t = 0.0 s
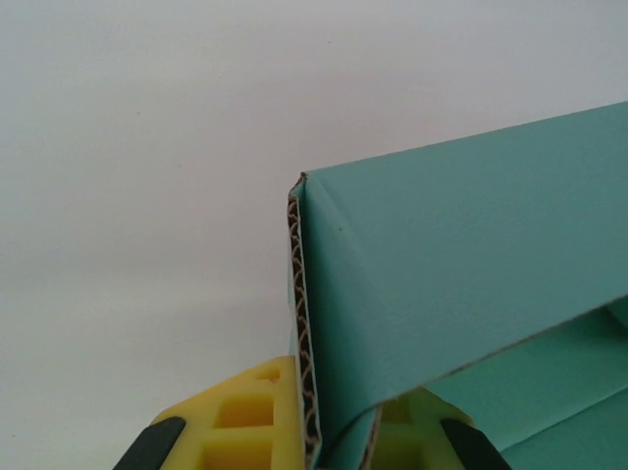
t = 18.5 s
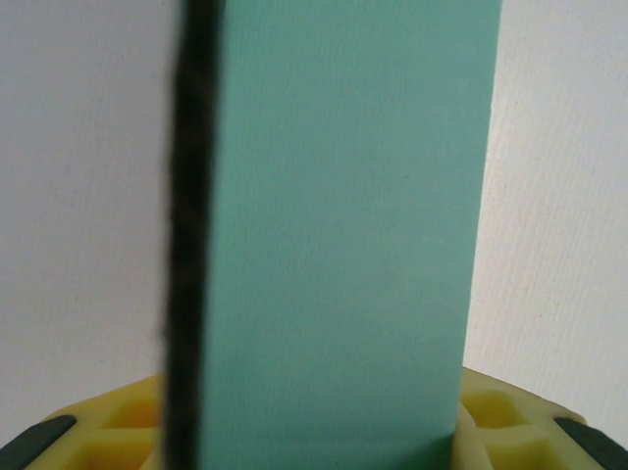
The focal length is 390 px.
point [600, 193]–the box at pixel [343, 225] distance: 18.5 centimetres
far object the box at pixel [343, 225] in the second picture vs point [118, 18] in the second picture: point [118, 18] in the second picture
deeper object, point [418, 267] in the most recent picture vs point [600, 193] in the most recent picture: point [600, 193] in the most recent picture
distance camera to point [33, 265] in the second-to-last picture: 26.3 centimetres
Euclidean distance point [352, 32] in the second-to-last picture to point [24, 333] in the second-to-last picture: 38.4 centimetres
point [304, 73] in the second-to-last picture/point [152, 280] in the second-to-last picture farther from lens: point [304, 73] in the second-to-last picture
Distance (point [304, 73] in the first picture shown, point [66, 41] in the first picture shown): 21.0 centimetres
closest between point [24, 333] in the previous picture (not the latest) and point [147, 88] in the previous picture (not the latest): point [24, 333] in the previous picture (not the latest)
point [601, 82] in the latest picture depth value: 17.9 centimetres
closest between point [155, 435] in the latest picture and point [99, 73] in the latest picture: point [155, 435] in the latest picture
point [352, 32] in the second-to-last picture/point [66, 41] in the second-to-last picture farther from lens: point [352, 32] in the second-to-last picture
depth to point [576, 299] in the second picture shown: 18.8 centimetres
